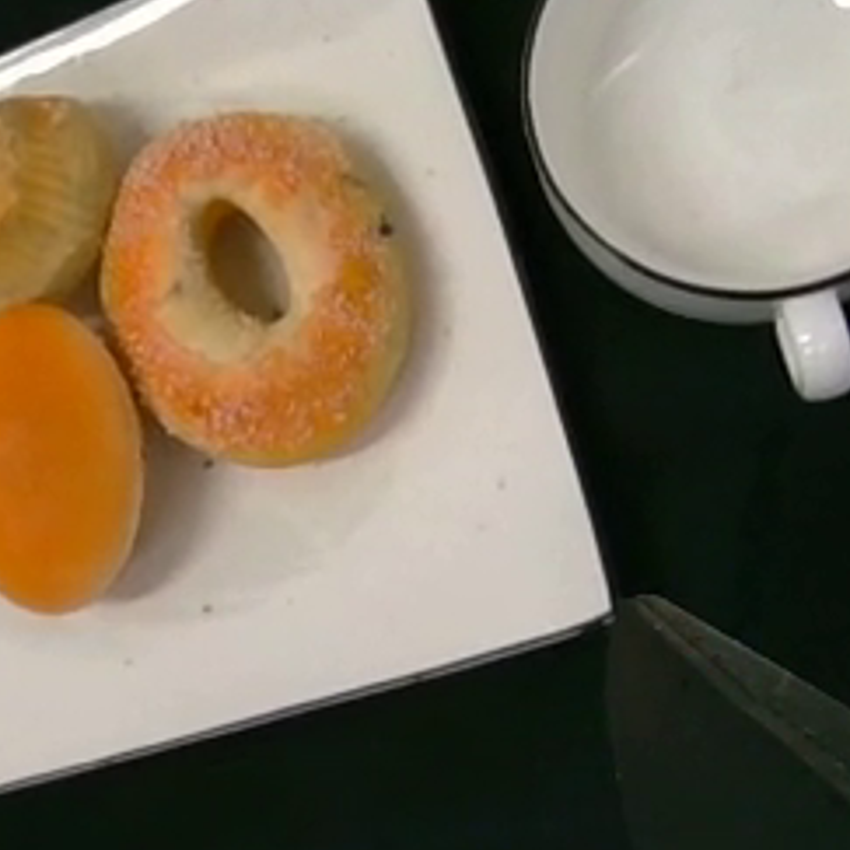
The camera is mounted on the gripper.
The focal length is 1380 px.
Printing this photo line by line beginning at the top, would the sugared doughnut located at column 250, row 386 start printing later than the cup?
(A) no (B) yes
(B) yes
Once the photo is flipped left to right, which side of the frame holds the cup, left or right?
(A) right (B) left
(B) left
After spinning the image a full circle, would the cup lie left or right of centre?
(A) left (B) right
(B) right
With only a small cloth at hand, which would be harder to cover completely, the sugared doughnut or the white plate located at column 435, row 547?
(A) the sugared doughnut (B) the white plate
(B) the white plate
